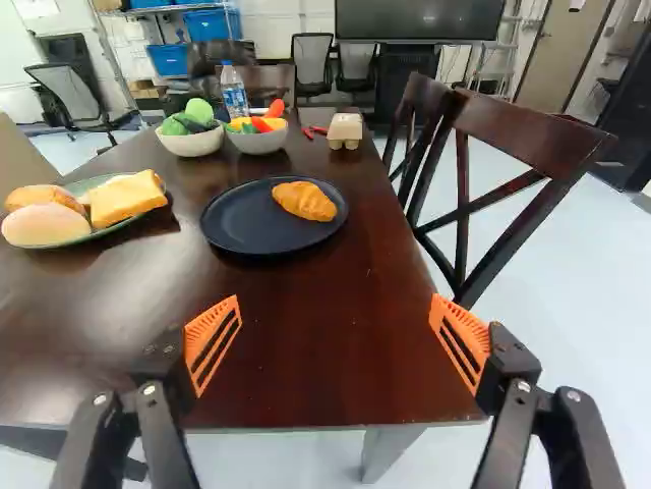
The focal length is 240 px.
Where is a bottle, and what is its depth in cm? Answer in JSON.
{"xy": [234, 92], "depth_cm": 65.8}
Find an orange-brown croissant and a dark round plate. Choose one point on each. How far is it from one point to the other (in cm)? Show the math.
Orange-brown croissant: pixel (301, 199), depth: about 41.3 cm
Dark round plate: pixel (242, 221), depth: about 42.1 cm
Offset across the image: about 11.0 cm
Depth offset = 42.1 - 41.3 = 0.8 cm
Total distance = sqrt(offset across the image^2 + depth offset^2) = sqrt(11.0^2 + 0.8^2) = 11.0 cm
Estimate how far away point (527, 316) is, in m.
1.119
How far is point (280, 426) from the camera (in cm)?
20.2
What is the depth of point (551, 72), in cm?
333.3
